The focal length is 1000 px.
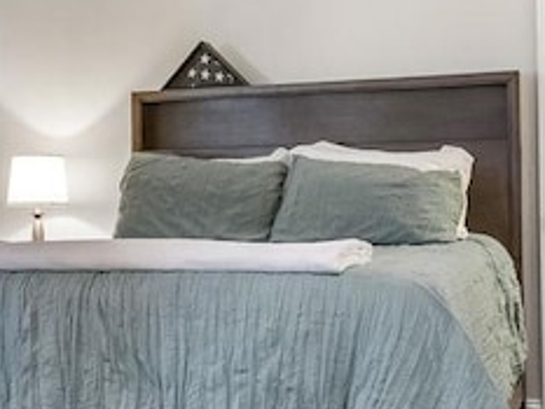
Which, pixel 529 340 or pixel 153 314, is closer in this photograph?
pixel 153 314

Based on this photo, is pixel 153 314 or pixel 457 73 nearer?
pixel 153 314

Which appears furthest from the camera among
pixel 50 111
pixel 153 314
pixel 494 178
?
pixel 50 111

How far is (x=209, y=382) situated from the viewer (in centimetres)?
201

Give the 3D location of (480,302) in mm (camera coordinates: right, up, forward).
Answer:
(528, -254, 2626)

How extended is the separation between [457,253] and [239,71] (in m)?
1.88

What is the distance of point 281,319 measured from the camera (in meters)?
2.00

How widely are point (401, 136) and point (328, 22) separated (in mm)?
651

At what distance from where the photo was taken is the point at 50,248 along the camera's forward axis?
225 cm

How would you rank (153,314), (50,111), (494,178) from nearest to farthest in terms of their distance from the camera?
(153,314) < (494,178) < (50,111)

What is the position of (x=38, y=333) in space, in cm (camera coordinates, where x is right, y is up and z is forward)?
(-51, -28, 212)

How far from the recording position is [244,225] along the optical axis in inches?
143

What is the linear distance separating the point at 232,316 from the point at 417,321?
14.3 inches

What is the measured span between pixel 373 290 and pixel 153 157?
6.80 feet

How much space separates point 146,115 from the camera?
4.59m

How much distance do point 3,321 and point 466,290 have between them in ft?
3.64

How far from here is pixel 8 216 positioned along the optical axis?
4976 mm

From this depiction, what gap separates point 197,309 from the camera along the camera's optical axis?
2041 mm

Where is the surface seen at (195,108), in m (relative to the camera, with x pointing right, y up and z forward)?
(-0.36, 0.43, 4.54)

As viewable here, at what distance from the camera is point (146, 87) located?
476 cm

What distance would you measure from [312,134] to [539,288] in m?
1.13

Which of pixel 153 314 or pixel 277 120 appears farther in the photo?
pixel 277 120

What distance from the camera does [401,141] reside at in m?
4.26
